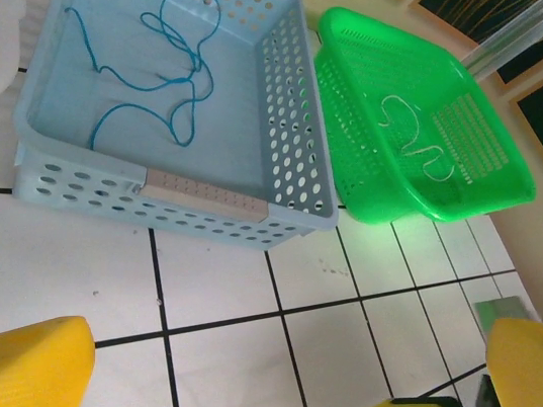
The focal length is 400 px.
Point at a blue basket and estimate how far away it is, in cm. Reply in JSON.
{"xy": [250, 183], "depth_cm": 36.7}
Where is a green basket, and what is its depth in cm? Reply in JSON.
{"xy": [419, 139], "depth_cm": 63.7}
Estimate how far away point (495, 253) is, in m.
0.624
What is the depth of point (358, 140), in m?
0.398
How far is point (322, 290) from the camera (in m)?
0.366
